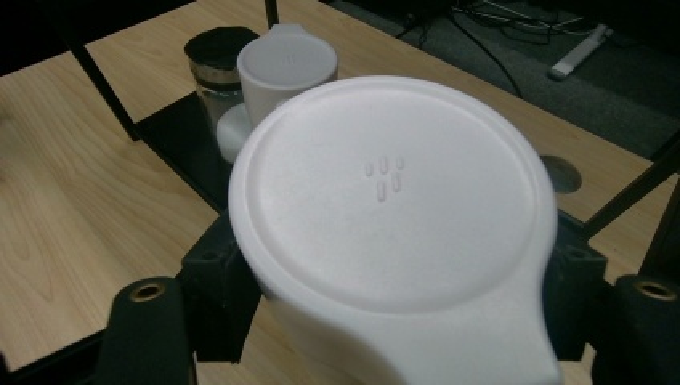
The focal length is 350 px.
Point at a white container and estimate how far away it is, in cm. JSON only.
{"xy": [393, 210], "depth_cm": 7.2}
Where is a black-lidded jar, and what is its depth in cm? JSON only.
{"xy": [214, 47], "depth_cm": 25.0}
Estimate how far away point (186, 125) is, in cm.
35.2
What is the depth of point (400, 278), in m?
0.064
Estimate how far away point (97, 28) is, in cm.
119.6
